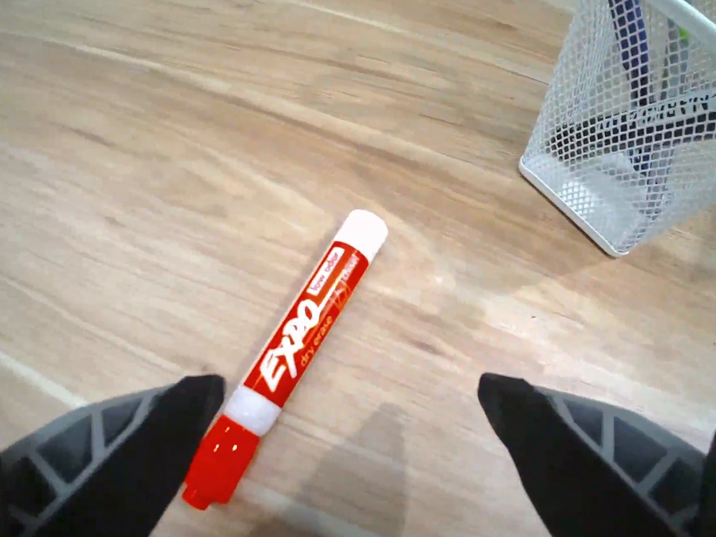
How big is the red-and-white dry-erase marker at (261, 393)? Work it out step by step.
Actual size ≈ 12.4 cm
Edge pixels: (194, 506), (369, 212)
Size in pixels = √((369 − 194)² + (506 − 212)²) = 342 px
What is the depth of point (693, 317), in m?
0.177
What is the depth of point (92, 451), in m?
0.070
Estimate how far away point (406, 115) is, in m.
0.216
